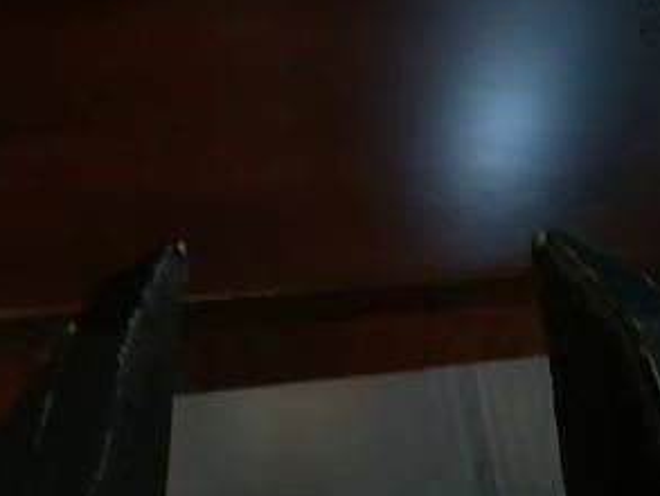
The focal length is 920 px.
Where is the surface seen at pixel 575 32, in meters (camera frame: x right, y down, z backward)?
(0.109, -0.096, -0.401)

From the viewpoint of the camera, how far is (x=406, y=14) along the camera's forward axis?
1.325 ft

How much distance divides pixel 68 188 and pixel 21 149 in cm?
2.8

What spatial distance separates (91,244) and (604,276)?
22.3 centimetres

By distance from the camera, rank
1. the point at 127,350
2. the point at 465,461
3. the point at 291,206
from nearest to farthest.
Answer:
the point at 127,350 < the point at 291,206 < the point at 465,461

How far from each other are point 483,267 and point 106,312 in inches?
8.86

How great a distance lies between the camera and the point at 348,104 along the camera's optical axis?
13.98 inches

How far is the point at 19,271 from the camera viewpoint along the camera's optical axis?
0.28 meters

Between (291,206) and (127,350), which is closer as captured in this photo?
(127,350)

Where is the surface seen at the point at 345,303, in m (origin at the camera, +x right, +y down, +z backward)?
(0.005, 0.017, -0.294)

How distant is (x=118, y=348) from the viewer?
8.3cm

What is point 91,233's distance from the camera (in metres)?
0.30

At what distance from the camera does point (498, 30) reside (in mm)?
399

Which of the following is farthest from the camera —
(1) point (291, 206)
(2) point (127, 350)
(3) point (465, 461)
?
(3) point (465, 461)

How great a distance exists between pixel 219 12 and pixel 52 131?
0.340ft

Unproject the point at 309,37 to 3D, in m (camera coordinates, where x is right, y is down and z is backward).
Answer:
(-0.009, -0.091, -0.385)

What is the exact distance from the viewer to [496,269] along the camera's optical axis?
0.993 ft

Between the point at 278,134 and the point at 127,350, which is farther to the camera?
the point at 278,134

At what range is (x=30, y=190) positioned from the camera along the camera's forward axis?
12.15 inches

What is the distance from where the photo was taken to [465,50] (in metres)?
0.39

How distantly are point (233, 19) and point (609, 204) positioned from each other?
177 mm

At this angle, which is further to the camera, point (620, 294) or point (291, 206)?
point (291, 206)

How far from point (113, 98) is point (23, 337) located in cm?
10.9
